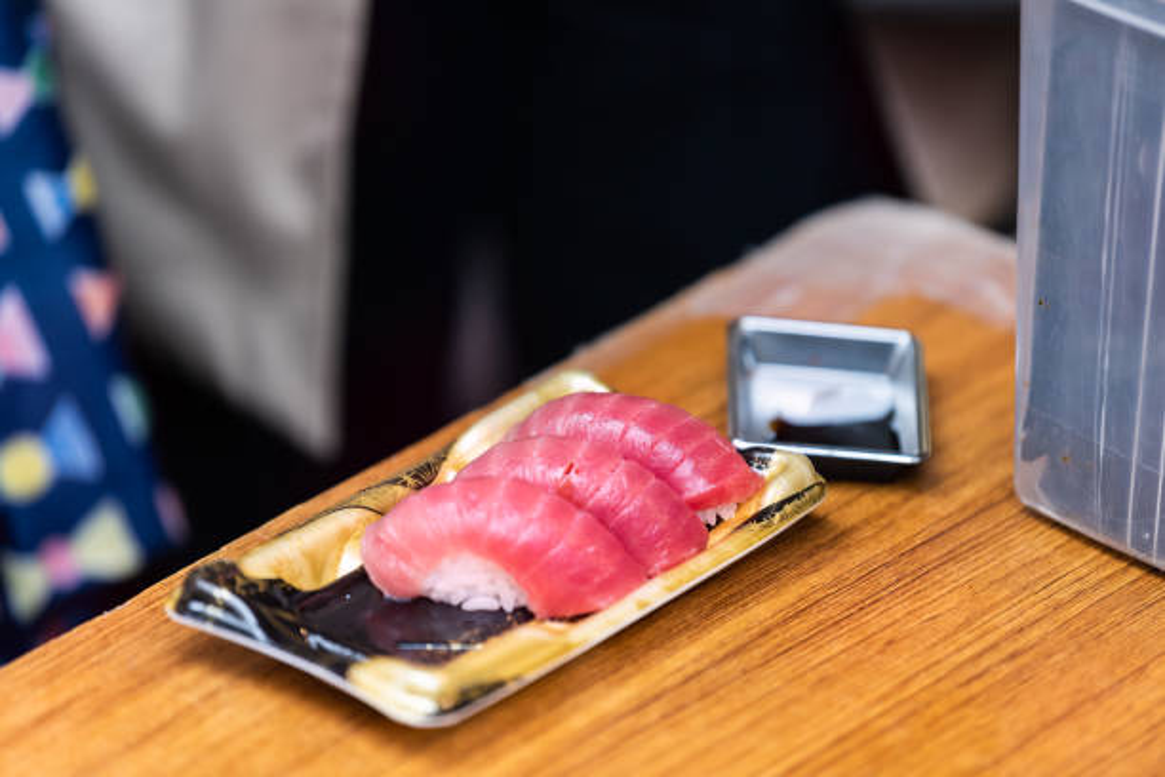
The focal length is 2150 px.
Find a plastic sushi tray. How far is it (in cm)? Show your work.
Location: (429, 635)
Opposite edges: (172, 617), (817, 503)
Apparent span = √((817 - 172)² + (617 - 503)²) = 655 px
Actual span ≈ 16.8 cm
Distance = focal length · actual span / apparent span = 2150 · 16.8 / 655 = 55.1 cm
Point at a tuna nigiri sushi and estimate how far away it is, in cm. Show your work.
Location: (497, 551)
Opposite edges: (364, 536), (642, 566)
Apparent span = √((642 - 364)² + (566 - 536)²) = 280 px
Actual span ≈ 7.2 cm
Distance = focal length · actual span / apparent span = 2150 · 7.2 / 280 = 55.3 cm
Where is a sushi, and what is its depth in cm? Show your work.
Location: (562, 511)
Opposite edges: (368, 572), (737, 458)
Apparent span = √((737 - 368)² + (572 - 458)²) = 386 px
Actual span ≈ 10.1 cm
Distance = focal length · actual span / apparent span = 2150 · 10.1 / 386 = 56.3 cm
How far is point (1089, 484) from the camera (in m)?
0.592
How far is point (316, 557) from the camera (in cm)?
57.8
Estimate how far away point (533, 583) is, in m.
0.549
